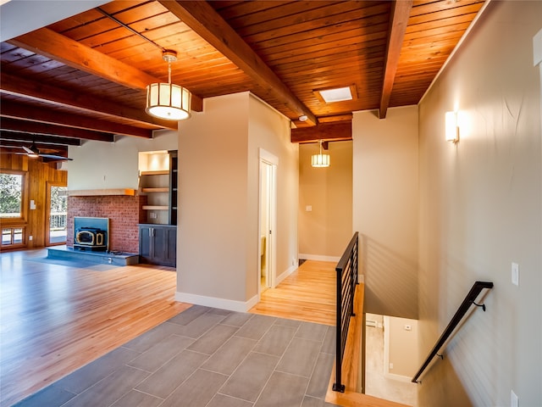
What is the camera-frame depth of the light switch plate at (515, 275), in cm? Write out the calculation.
Edges: (515, 262), (514, 285)
Actual size parallel to the image plane ≈ 12.9 cm
Size in the image = sqrt((515 - 514)^2 + (285 - 262)^2) = 23 px
Focal length ≈ 280 px
Distance from the camera = focal length * actual size / size in the image = 280 * 12.9 / 23 = 157.0 cm
